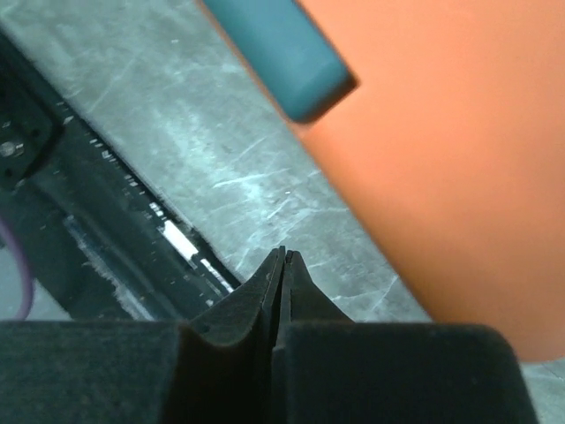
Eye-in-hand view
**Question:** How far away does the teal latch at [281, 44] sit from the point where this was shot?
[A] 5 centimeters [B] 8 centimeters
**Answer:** B

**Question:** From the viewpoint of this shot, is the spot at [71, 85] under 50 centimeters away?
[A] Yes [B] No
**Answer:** A

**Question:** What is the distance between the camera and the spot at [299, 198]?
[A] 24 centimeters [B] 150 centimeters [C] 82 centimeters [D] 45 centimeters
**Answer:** A

